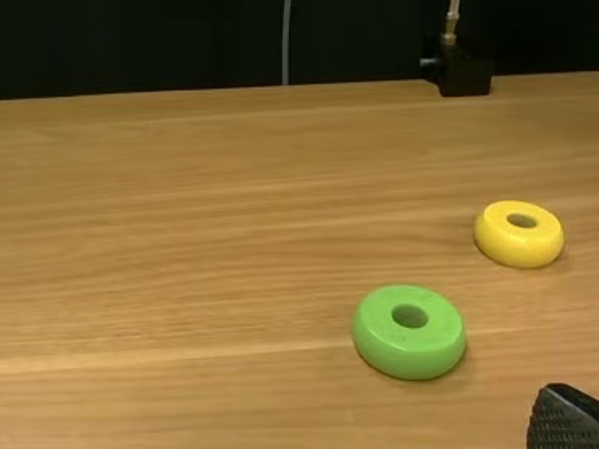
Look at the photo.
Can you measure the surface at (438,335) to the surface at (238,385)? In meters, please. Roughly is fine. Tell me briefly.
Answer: About 0.09 m, straight-line.
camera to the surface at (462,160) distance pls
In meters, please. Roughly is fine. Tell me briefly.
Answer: Approximately 0.49 m.
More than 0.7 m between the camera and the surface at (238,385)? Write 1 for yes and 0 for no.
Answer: 0
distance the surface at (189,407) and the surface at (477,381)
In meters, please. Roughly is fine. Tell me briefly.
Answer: approx 0.13 m
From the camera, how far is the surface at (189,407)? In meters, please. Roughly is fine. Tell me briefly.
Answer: Looks like 0.28 m.
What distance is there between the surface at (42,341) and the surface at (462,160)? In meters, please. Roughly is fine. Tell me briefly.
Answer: About 0.33 m, straight-line.
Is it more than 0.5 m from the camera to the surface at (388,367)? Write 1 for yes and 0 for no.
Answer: 0
